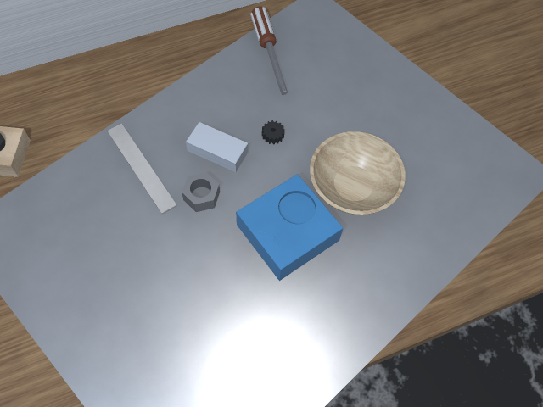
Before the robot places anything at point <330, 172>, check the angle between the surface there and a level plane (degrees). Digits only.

37

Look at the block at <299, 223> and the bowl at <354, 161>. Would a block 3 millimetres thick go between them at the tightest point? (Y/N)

Y

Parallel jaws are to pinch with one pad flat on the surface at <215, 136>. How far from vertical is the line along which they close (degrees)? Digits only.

0

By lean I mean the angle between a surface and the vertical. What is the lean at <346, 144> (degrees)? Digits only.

41

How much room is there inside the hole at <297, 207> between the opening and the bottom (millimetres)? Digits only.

6

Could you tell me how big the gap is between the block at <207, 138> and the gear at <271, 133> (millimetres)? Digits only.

26

